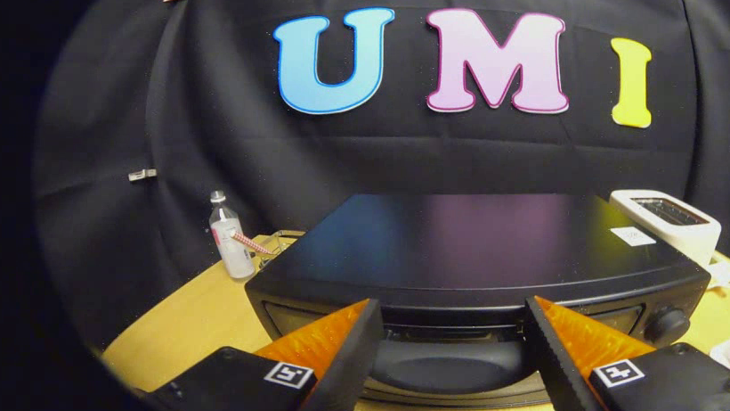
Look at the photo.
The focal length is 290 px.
[request] Is the round knob at x=665, y=323 in front of the white pop-up toaster at x=671, y=218, as seen from the camera?
[reply] yes
[request] The toaster oven at x=479, y=254 closer than the spot at pixel x=694, y=160?
[reply] yes
[request] Tell me the distance from the viewpoint to the spot at pixel x=541, y=292. (Unit: centimeters) Round it.
[reply] 13 centimetres
[request] Estimate the camera's range to the spot at pixel x=529, y=23. (Unit: centimeters) Round it.
[reply] 51 centimetres
